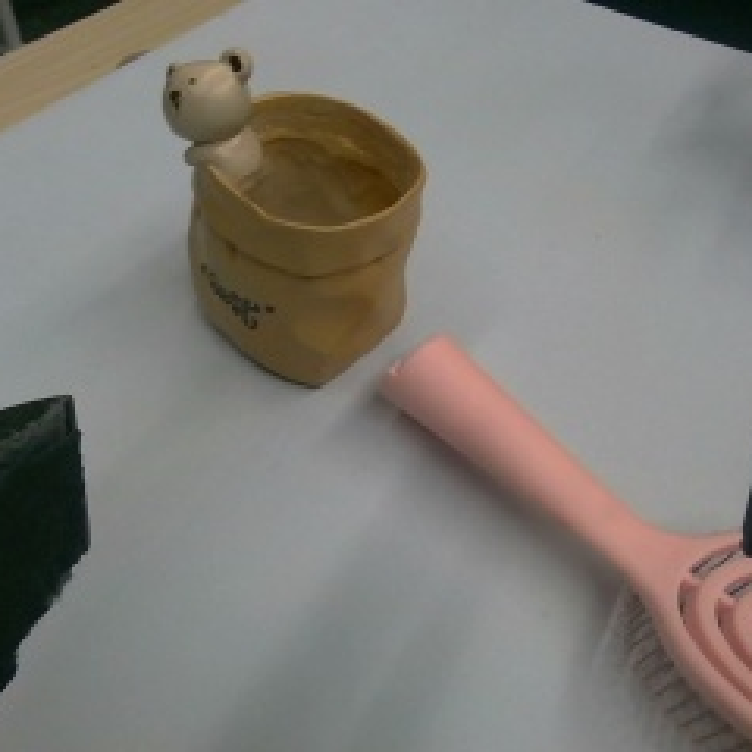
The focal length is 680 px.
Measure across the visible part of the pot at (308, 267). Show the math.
Physical size ≈ 10.2 cm
Edges: (287, 92), (335, 373)
Apparent size = √((335 - 287)² + (373 - 92)²) = 285 px
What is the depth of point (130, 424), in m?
0.243
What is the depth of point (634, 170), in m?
0.373
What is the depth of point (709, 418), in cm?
27.0
